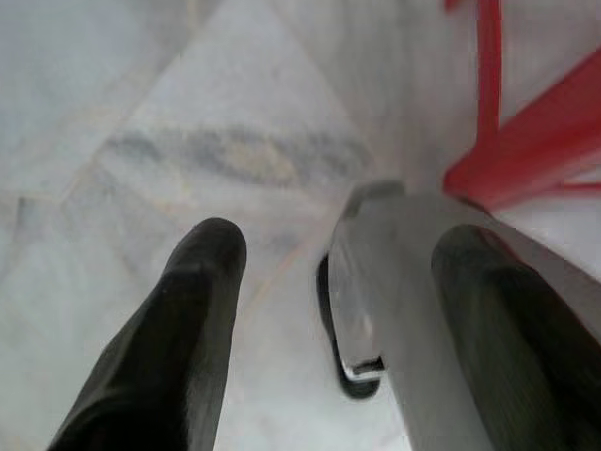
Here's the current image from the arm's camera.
How far does the surface at (306, 186) lie from the point of view of this shot? Reply in plain English. -> Seen from the camera, the surface at (306, 186) lies at a depth of 59.0 centimetres.
does the surface at (102, 301) sit further than 100 centimetres away from the lens -> No
How far is the surface at (333, 13) from where the picture was taken? Reply in plain English. -> From the viewpoint of this photo, the surface at (333, 13) is 59.1 centimetres away.
How far away does the surface at (116, 72) sit from the point where this was shot? Reply in plain English. -> From where the picture was taken, the surface at (116, 72) is about 60.9 centimetres away.
Please report the distance between the lens and the surface at (112, 122). Reply in plain English. -> Along the camera's viewing axis, the surface at (112, 122) is 60.9 centimetres out.
